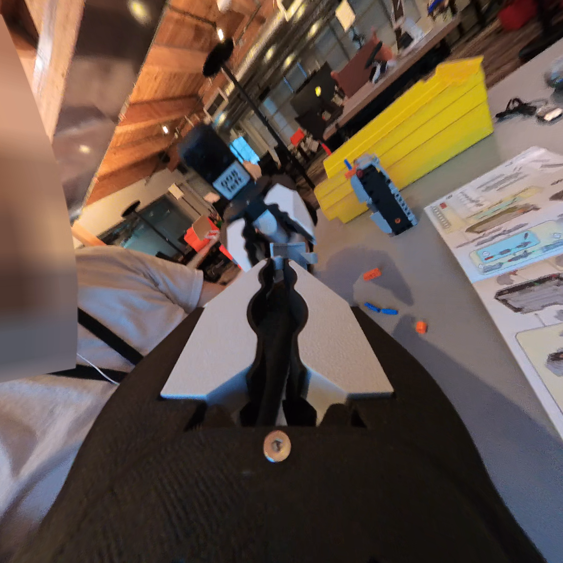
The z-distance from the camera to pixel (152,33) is 87.6 inches.
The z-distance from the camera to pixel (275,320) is 14.8 inches.
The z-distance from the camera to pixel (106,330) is 12.1 inches.
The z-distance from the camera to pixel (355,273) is 13.9 inches.
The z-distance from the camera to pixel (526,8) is 104.4 inches.
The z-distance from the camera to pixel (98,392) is 10.8 inches.
